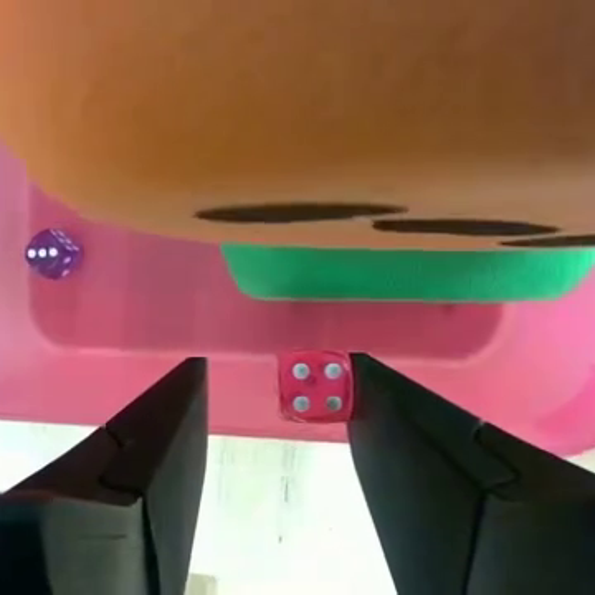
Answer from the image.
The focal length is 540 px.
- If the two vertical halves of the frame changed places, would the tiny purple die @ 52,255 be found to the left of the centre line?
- No.
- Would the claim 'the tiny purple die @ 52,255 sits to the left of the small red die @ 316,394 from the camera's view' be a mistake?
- No.
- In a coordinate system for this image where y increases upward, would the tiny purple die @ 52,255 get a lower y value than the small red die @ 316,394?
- No.
